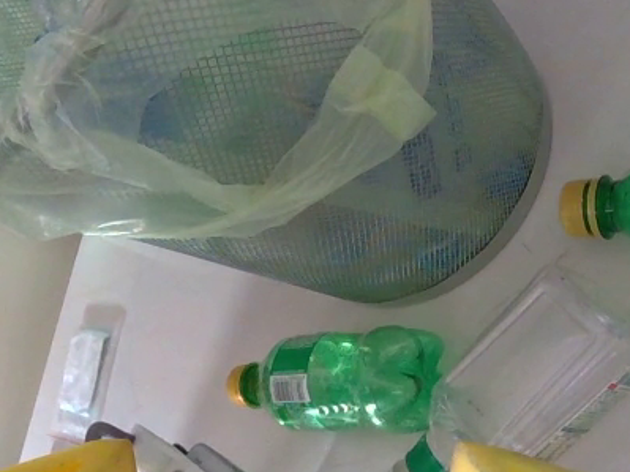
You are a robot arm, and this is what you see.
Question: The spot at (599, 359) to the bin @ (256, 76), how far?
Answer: roughly 19.1 cm

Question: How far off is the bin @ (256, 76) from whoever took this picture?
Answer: roughly 21.2 cm

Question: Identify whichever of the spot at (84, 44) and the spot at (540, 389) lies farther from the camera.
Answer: the spot at (540, 389)

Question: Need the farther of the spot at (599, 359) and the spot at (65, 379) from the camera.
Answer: the spot at (65, 379)

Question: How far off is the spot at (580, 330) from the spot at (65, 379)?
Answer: roughly 56.1 cm

